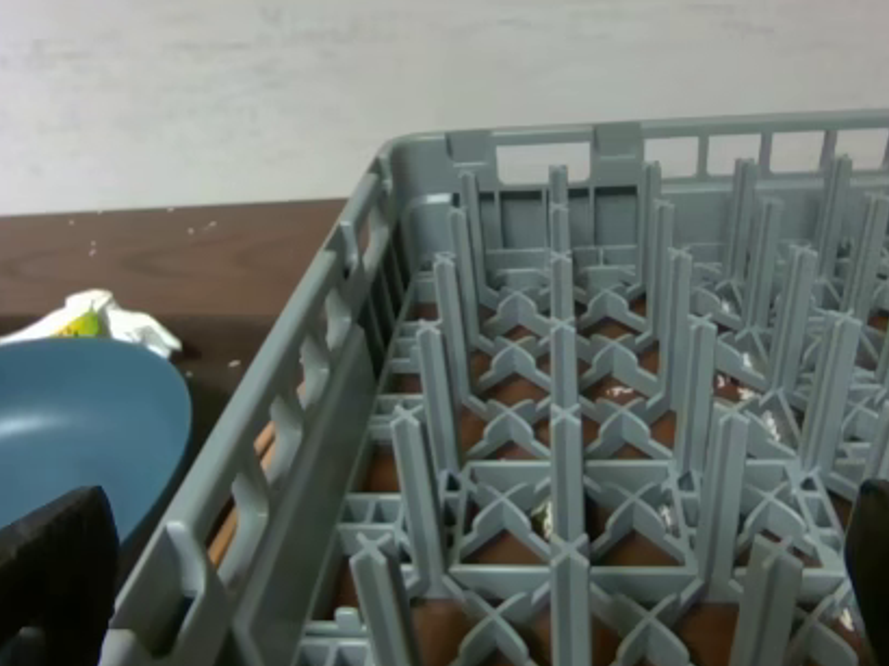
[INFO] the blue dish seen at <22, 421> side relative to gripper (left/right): left
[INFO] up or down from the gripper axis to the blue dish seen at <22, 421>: down
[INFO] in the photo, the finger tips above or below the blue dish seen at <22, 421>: below
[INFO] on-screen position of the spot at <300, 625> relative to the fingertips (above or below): below
